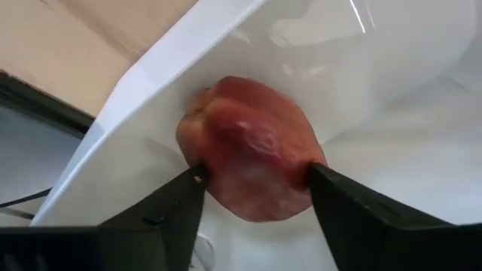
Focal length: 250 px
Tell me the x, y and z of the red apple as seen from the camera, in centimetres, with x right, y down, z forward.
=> (0.5, 1.2, 10.0)
